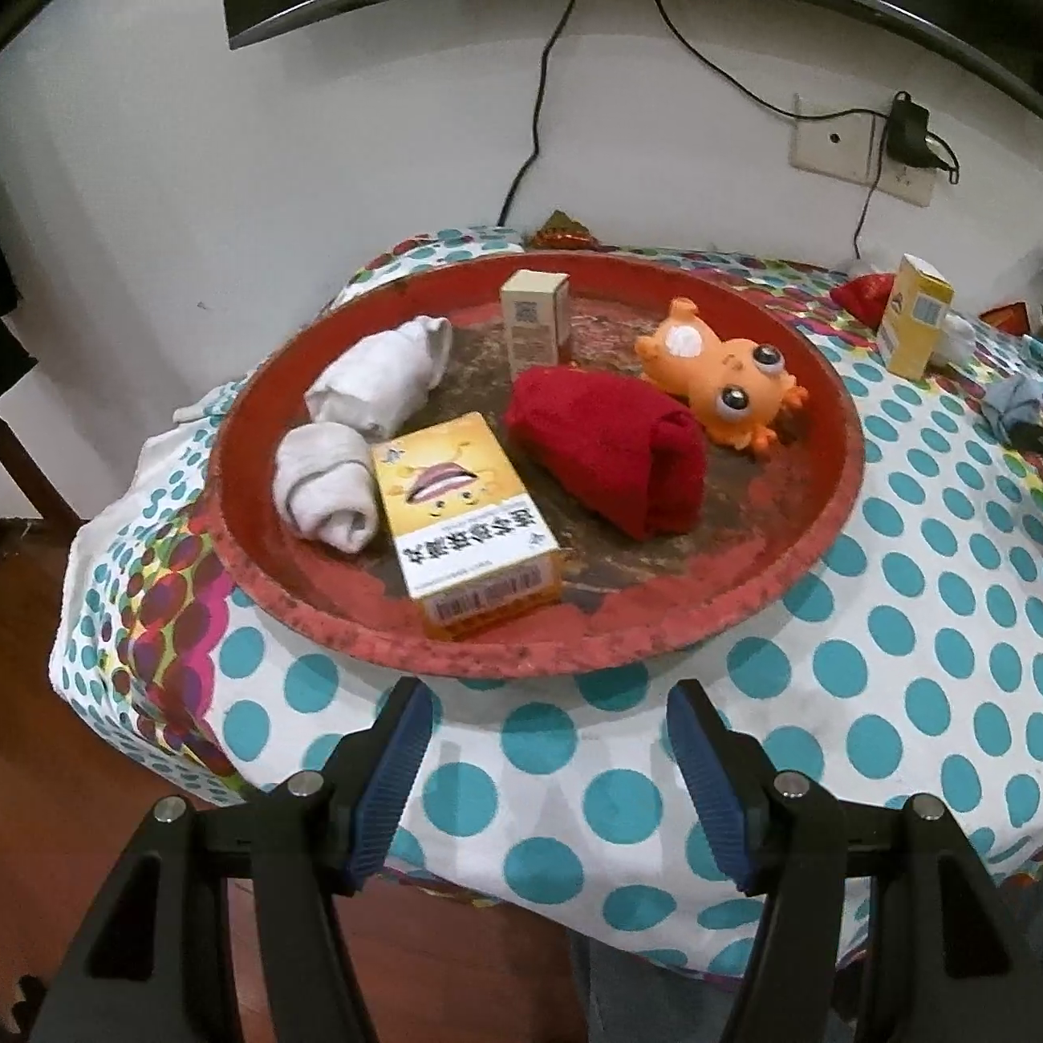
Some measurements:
object width the yellow box seen at (477,552): 5 cm
point-to-point distance the round red tray seen at (634,602)–the red bag seen at (625,447): 6 cm
proximity winner the orange toy seen at (736,385) vs the yellow box seen at (477,552): The yellow box
